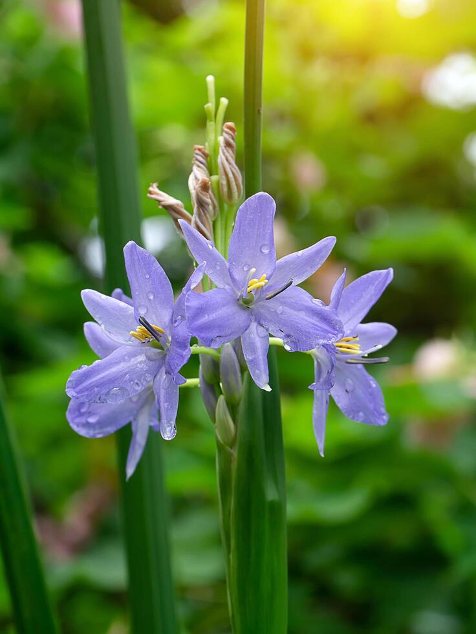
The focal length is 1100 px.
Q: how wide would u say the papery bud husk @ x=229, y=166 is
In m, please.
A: 0.005 m
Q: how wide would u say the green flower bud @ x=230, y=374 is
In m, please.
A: 0.005 m
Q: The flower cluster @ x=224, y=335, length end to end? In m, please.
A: 0.080 m
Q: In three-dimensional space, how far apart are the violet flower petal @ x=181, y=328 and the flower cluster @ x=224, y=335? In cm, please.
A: 1.0 cm
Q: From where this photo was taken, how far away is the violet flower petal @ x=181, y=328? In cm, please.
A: 25.4 cm
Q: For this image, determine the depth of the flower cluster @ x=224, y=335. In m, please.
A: 0.251 m
